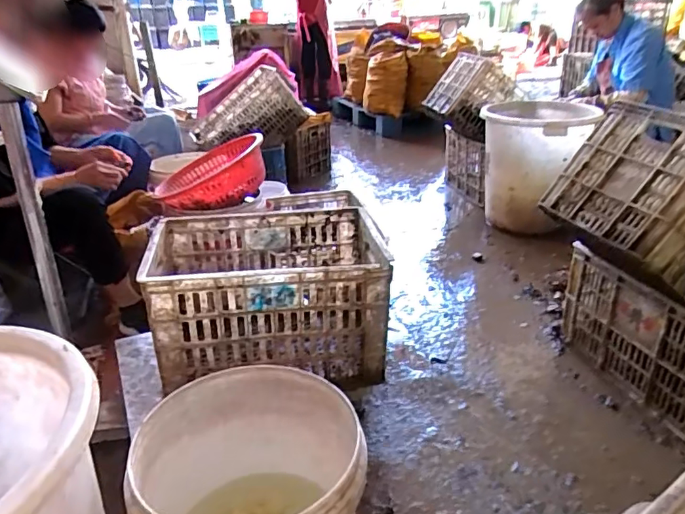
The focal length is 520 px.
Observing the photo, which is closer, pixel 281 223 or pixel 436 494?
pixel 436 494

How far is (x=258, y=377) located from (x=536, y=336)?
1.018 m

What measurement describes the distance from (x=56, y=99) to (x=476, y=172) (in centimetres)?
199.6

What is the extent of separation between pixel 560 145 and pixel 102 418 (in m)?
1.778

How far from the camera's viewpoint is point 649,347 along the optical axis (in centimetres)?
122.9

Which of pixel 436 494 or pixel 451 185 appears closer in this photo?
pixel 436 494

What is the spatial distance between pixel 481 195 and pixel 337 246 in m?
1.303

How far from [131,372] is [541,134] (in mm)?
1617

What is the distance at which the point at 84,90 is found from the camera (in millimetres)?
2384

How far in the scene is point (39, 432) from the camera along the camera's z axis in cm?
76.5

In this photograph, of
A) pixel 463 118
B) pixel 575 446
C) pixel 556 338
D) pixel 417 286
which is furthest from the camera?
pixel 463 118

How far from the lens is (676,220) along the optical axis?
3.145 ft

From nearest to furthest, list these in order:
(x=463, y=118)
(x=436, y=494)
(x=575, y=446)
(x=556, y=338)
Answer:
(x=436, y=494) < (x=575, y=446) < (x=556, y=338) < (x=463, y=118)

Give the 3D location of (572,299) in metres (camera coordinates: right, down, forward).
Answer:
(0.652, 0.120, 1.462)

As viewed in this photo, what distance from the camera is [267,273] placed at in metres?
1.005

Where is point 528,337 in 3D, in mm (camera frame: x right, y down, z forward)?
(557, 241, 1550)

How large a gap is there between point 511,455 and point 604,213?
0.552m

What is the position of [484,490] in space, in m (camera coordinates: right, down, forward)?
(0.285, 0.471, 1.039)

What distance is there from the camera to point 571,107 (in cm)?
214.5

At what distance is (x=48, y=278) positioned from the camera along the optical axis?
0.997 m

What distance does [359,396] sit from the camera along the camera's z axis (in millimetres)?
1264

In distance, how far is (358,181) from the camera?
292.1cm
